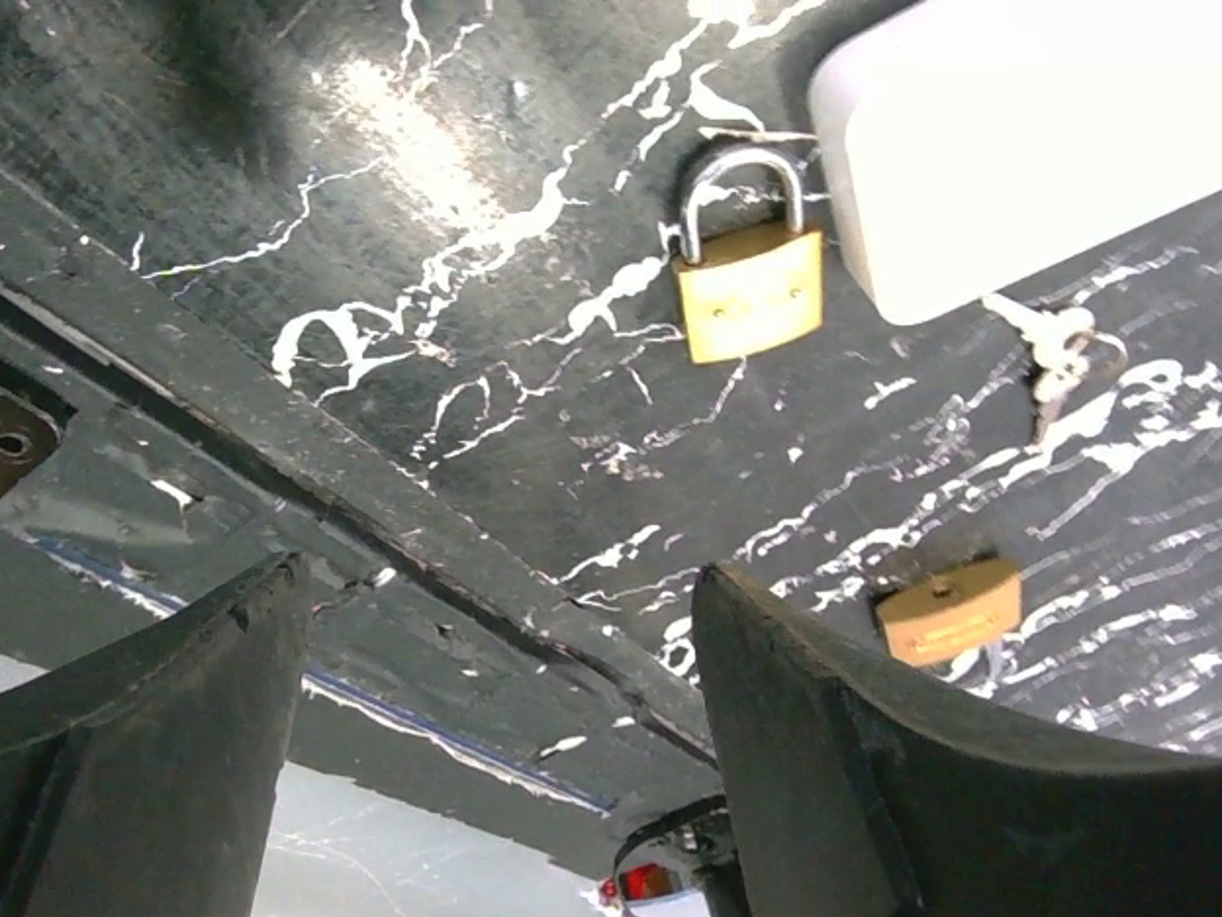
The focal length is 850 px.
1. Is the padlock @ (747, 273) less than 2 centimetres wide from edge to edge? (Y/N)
N
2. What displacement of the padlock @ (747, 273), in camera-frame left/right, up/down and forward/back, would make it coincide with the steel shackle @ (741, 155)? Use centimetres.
left by 0.5, then up by 2.4, then back by 1.5
